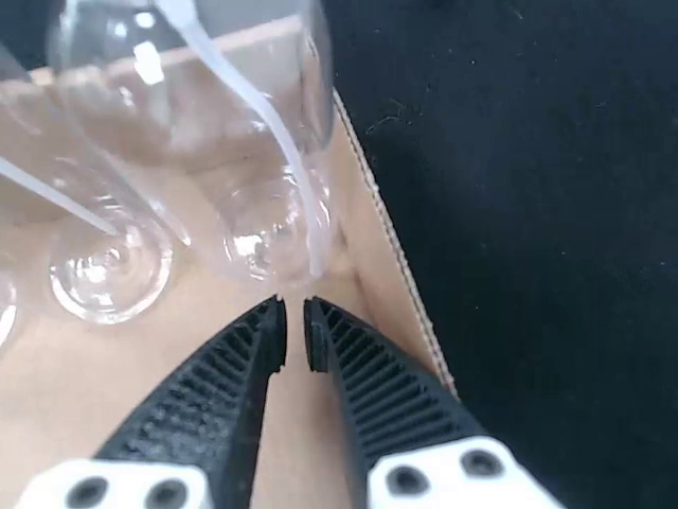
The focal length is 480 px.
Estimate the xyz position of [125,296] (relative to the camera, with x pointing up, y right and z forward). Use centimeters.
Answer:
(-1.5, -6.4, 15.0)

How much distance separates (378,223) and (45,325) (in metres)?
0.112

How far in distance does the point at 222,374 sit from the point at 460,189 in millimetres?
95

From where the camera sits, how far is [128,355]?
14.6cm

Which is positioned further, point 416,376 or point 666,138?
point 666,138

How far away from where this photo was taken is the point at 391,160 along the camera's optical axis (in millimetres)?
159

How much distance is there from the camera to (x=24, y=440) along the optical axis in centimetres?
14.0

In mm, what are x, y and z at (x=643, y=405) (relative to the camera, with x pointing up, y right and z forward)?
(-43, 86, 133)

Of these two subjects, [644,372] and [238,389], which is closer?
[238,389]

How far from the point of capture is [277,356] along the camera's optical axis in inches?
4.83

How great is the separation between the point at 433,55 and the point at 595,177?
0.068 m

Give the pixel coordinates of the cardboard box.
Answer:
(359, 270)

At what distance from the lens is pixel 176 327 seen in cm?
14.7

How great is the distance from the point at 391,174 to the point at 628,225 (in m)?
0.074

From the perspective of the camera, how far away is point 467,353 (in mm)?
140

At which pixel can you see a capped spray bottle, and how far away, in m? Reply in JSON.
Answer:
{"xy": [263, 227], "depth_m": 0.157}

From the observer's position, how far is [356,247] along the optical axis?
137 mm

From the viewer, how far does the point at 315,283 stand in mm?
151

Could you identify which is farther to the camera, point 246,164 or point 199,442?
point 246,164
